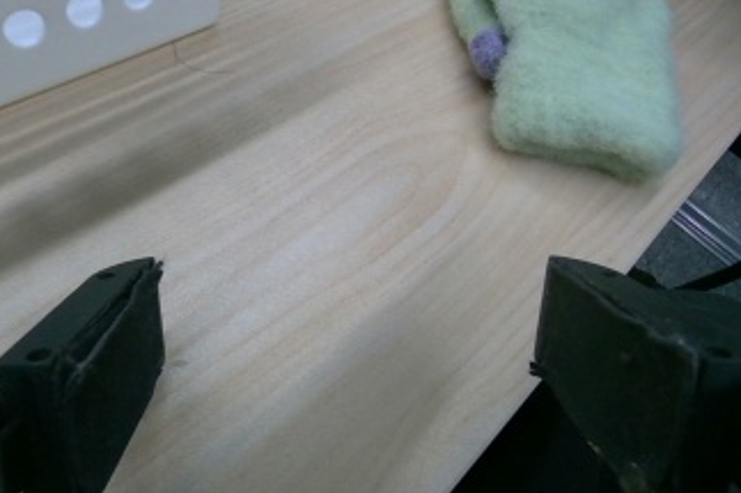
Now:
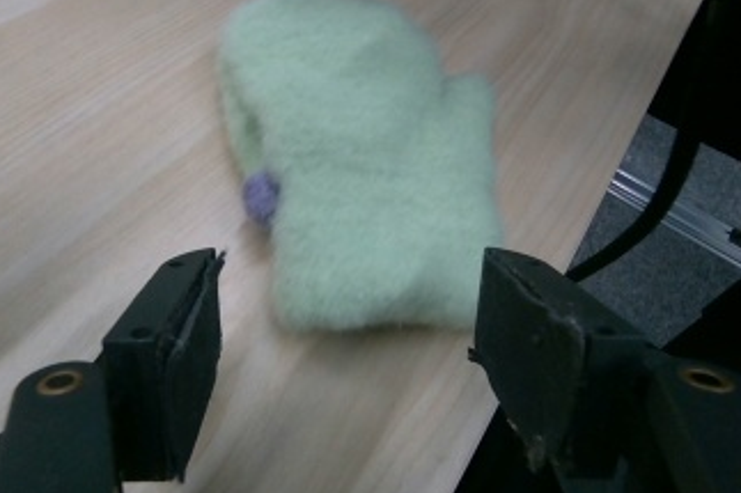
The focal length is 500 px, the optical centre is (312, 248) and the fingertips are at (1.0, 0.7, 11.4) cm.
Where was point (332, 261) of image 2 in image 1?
[553, 90]
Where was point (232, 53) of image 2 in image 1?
out of view
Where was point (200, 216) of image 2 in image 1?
[428, 62]
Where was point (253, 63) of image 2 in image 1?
out of view
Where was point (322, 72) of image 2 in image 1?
out of view
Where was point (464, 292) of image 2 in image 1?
[653, 134]
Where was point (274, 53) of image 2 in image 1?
out of view
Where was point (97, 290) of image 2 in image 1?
[355, 93]
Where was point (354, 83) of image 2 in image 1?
out of view
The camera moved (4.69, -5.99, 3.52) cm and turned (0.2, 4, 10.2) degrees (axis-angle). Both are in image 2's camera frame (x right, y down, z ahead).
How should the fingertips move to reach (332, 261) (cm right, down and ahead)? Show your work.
In image 1: (553, 90)
Lens distortion: small
With the camera's turn undone = (553, 90) rotated by (-0.2, -4, -10.2) degrees = (481, 60)
Shift in y = 60 − 261 = -201 px
Pixels from centre = 60 − 248 = -188 px
Depth = (focal length × move down − pixels from centre × move ahead) / shift = (500 × (-5.99) − (-188) × 3.52) / (-201) = (-2995 − (-661.76)) / (-201) = -2333.24 / (-201) = 11.6 cm
Right of the camera = (x − centre x) × depth / focal length = (332 − 312) × 11.6 / 500 = 0.5 cm
Down from the camera = (y − centre y) × depth / focal length = (261 − 248) × 11.6 / 500 = 0.3 cm
Offset = (right, down, depth) − fingertips = (0.5, 0.3, 11.6) − (1.0, 0.7, 11.4) = (-0.5, -0.4, 0.2) cm
Is that point where the fingertips would close? yes
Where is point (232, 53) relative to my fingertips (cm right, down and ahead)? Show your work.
In image 1: out of view, so can't triangulate
Estimated depth ≈ 14.6 cm
Right of the camera = (x − centre x) × depth / focal length = (232 − 312) × 14.6 / 500 = -2.3 cm
Down from the camera = (y − centre y) × depth / focal length = (53 − 248) × 14.6 / 500 = -5.7 cm
Offset = (right, down, depth) − fingertips = (-2.3, -5.7, 14.6) − (1.0, 0.7, 11.4) = (-3.3, -6.4, 3.2) cm
Is that point where the fingertips would close? no
